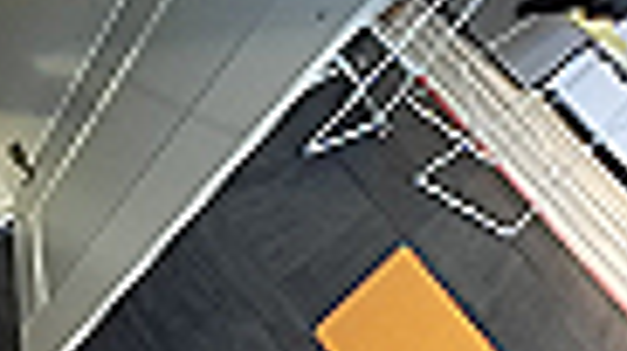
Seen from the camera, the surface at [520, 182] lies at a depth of 9.8 ft.
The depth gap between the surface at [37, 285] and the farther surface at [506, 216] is 5.4 ft.
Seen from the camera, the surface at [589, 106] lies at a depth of 13.1 ft.
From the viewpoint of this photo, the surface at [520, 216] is 9.1 ft away.
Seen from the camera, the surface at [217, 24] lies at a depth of 2.4 ft.
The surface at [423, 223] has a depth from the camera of 7.4 ft.
